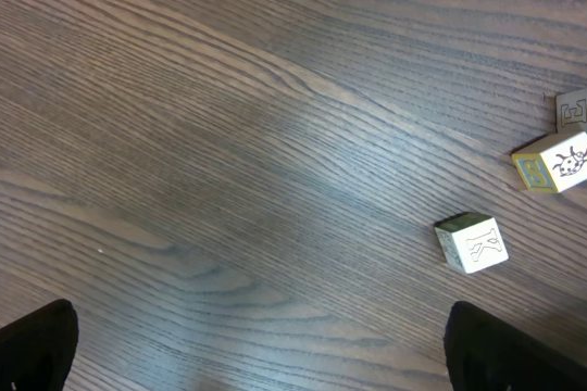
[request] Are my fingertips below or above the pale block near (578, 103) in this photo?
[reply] The fingertips appear below the pale block near (578, 103) in the photo.
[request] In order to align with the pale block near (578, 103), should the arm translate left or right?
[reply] Right.
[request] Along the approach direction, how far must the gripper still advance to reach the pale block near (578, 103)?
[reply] The pale block near (578, 103) is 16.5 cm ahead.
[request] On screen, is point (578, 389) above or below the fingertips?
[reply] In the photo, point (578, 389) is below the fingertips.
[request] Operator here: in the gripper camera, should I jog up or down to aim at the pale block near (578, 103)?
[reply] In the picture, up.
